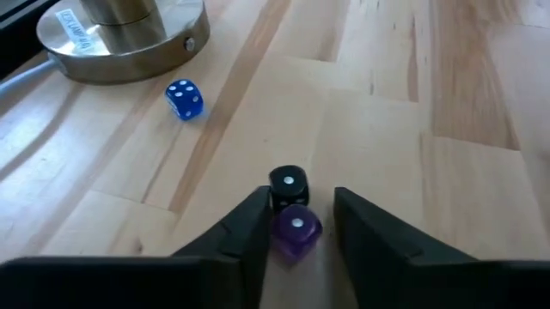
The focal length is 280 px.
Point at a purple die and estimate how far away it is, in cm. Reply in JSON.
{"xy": [296, 227], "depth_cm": 8.9}
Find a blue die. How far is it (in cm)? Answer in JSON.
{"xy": [184, 97], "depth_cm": 12.6}
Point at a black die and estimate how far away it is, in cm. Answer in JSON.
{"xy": [287, 176], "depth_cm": 10.2}
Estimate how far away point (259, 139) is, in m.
0.127
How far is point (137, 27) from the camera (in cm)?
15.3
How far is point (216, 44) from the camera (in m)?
0.168
